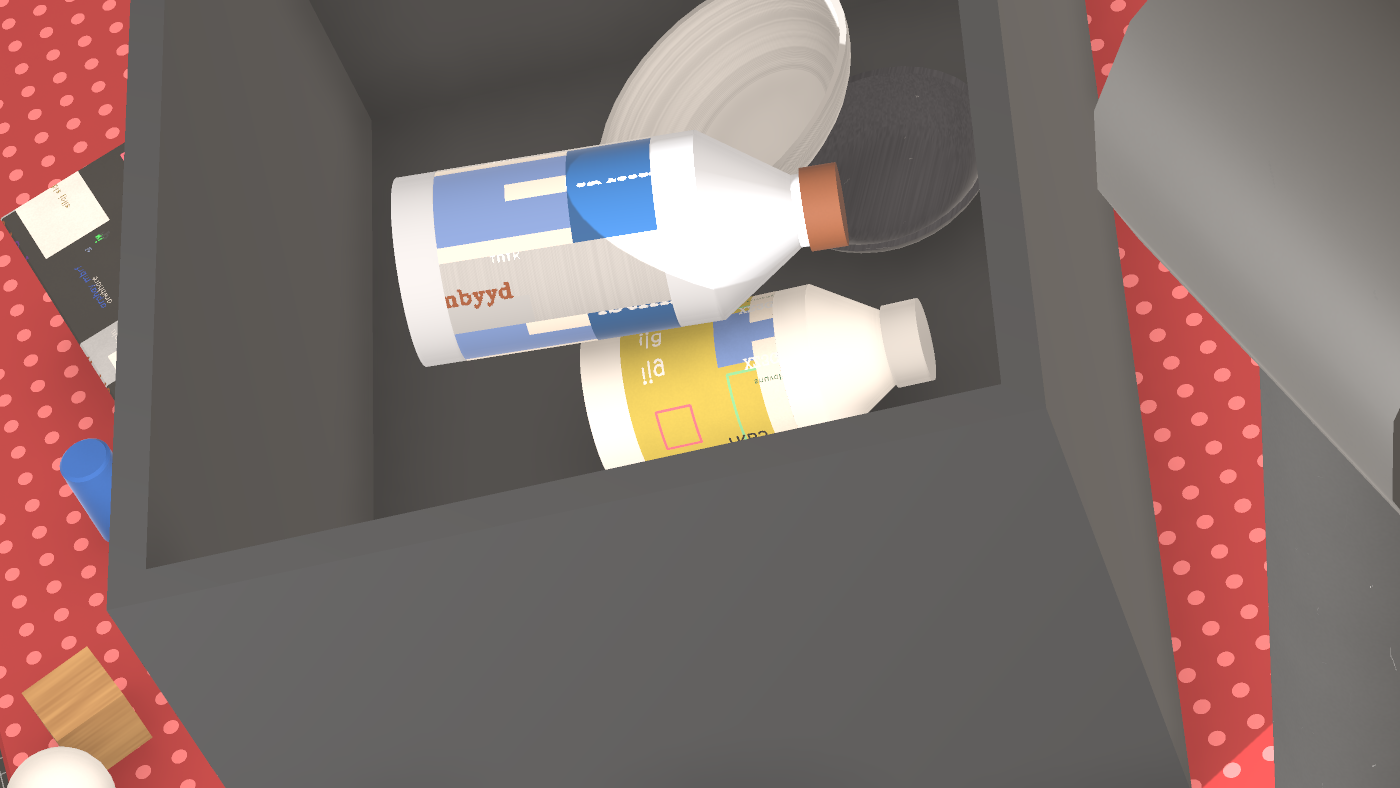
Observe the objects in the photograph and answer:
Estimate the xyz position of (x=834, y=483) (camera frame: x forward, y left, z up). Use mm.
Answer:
(1433, -41, -27)

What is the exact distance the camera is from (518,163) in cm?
166.3

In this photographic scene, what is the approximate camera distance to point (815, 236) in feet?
5.432

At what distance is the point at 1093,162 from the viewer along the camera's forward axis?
1.704 m

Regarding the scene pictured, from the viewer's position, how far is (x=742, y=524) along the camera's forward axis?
1446 mm

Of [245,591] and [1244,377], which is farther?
[1244,377]

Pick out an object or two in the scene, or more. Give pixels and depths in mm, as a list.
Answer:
- cube [87,710]: 1695 mm
- bottle [750,373]: 1669 mm

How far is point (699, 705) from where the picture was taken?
59.86 inches

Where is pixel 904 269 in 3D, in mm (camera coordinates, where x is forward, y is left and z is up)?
(1745, -76, 46)

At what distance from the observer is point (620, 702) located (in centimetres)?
151.7

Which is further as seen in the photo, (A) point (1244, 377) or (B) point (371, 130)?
(B) point (371, 130)

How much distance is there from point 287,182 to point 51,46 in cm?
26.1

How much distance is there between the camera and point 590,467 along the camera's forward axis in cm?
173.1

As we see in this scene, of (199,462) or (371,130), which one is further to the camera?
(371,130)

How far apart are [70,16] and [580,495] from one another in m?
0.598

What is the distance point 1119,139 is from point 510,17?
36.67 inches

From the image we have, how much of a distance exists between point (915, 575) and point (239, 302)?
293 millimetres

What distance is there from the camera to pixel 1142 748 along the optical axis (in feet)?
5.091
